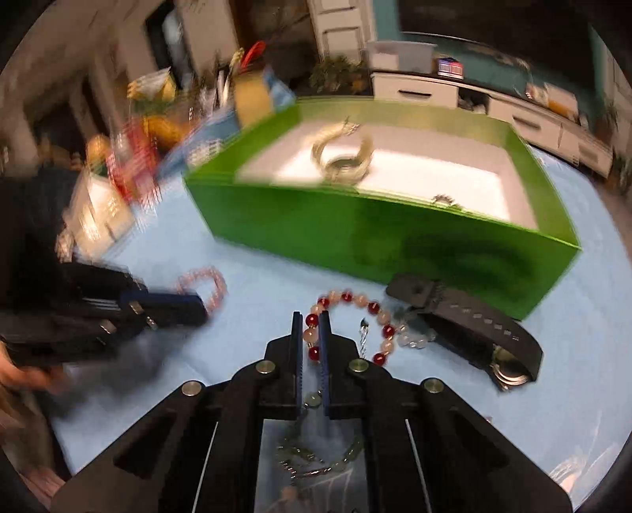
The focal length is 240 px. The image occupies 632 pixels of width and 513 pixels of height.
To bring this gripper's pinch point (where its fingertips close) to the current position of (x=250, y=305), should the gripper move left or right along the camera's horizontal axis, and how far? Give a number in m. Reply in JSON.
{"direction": "left", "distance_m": 0.045}

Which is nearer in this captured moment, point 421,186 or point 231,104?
point 421,186

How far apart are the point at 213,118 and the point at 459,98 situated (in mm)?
1662

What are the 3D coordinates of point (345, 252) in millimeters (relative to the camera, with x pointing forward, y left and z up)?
(149, -20, 3)

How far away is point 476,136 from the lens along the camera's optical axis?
0.205 m

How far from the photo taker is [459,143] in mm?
223

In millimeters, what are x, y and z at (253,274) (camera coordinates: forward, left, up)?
(186, 46, -13)

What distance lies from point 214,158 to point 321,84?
6.236ft

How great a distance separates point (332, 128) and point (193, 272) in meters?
0.189

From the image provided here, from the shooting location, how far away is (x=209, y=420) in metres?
0.061

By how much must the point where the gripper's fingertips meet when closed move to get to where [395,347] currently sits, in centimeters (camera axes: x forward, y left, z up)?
(0.2, -4.8, -1.7)

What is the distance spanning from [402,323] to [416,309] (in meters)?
0.028

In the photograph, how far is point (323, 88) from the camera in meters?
1.608

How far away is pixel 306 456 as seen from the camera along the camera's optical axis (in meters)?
0.096

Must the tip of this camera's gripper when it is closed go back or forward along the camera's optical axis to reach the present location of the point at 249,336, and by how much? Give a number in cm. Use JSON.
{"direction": "forward", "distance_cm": 2.2}

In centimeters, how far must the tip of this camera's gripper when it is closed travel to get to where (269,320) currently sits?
4.1

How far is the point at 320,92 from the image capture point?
1.539 metres

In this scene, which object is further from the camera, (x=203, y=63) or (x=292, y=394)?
(x=203, y=63)

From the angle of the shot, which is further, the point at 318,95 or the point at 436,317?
the point at 318,95

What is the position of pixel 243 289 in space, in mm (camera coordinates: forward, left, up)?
(178, 52, -25)

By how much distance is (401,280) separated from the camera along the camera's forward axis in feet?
0.414

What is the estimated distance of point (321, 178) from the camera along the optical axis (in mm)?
261

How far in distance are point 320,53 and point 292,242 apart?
2.194 meters

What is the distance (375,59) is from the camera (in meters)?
1.213

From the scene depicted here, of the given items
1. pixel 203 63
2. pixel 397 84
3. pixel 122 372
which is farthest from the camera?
pixel 203 63

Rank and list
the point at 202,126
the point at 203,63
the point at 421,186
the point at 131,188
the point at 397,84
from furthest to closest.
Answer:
the point at 203,63
the point at 397,84
the point at 202,126
the point at 131,188
the point at 421,186

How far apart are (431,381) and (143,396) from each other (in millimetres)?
184
